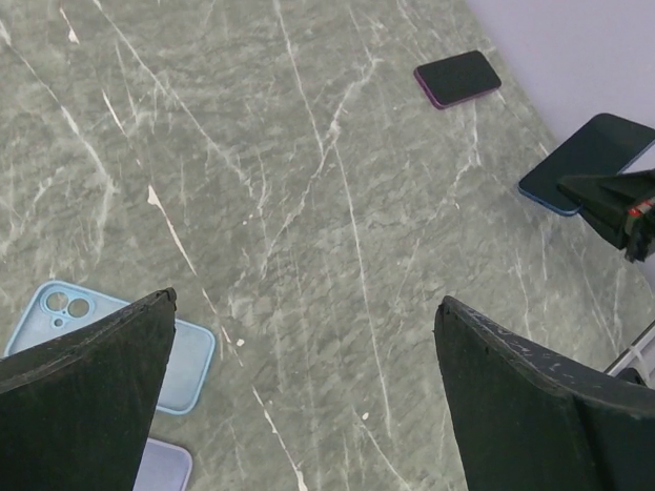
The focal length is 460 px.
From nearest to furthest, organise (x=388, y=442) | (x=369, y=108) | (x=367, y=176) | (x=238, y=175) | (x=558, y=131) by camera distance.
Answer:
1. (x=388, y=442)
2. (x=238, y=175)
3. (x=367, y=176)
4. (x=369, y=108)
5. (x=558, y=131)

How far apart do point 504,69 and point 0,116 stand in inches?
26.93

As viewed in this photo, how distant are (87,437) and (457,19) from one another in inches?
31.24

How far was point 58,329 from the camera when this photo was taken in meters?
0.37

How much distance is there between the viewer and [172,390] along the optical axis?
38.3 centimetres

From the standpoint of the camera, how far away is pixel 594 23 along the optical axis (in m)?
0.65

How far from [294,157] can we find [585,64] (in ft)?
1.59

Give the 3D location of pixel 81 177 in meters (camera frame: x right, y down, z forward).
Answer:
(-0.229, -0.063, 0.418)

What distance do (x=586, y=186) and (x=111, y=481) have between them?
48.3 centimetres

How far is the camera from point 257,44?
551 mm

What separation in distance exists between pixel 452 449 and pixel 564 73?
1.927ft

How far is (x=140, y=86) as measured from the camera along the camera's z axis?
1.550ft

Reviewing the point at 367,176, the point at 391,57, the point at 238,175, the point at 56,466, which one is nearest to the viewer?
the point at 56,466

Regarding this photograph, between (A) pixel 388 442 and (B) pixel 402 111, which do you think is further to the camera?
(B) pixel 402 111

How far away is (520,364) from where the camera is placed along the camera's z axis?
89mm

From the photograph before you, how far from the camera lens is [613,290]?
647mm

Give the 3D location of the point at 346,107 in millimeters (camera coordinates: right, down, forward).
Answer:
(24, -173, 572)

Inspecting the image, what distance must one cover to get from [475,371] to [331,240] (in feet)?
1.28

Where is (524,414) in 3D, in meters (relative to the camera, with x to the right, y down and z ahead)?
(0.036, 0.031, 0.083)

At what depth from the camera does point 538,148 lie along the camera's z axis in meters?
0.69

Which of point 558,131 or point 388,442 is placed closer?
point 388,442

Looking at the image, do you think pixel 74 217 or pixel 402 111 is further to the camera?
pixel 402 111

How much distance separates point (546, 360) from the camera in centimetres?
9.3
